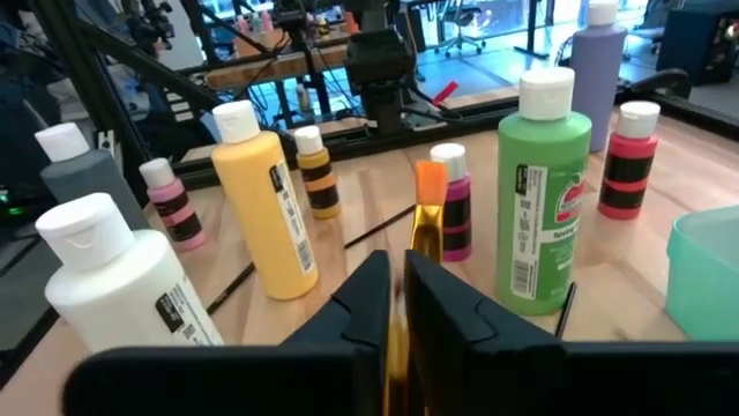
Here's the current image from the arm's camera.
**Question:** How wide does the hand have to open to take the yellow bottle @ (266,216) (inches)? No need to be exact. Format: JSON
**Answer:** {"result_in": 2}

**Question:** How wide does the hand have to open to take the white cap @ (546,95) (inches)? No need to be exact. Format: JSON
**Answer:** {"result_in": 1}

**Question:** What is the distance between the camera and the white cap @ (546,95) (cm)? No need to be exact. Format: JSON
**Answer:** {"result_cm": 20}

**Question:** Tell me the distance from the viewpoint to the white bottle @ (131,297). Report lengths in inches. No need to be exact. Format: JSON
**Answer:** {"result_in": 6}

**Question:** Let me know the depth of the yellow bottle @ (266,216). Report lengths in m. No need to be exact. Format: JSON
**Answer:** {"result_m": 0.28}

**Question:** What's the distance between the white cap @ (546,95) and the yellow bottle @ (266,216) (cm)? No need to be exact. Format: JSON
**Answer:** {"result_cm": 20}

